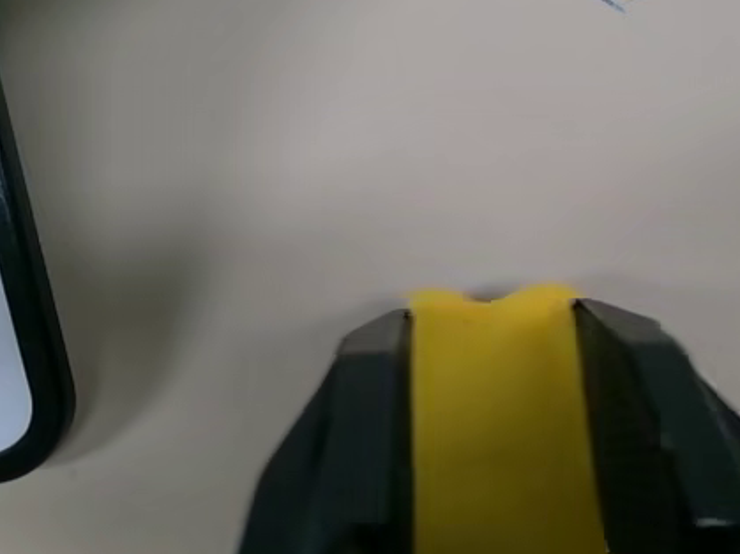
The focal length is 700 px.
[INFO] range to the eraser @ (495, 500): 9.0 cm
[INFO] Euclidean the eraser @ (495, 500)–the surface at (564, 411): 1.5 cm
[INFO] the surface at (433, 212) depth: 12.7 cm
[INFO] the surface at (4, 332) → the surface at (611, 399) length: 8.4 cm
[INFO] the surface at (596, 452)-the surface at (405, 263) closer to camera: the surface at (596, 452)
[INFO] depth reading for the surface at (564, 411): 9.3 cm
[INFO] the surface at (4, 332) depth (from camera): 10.4 cm
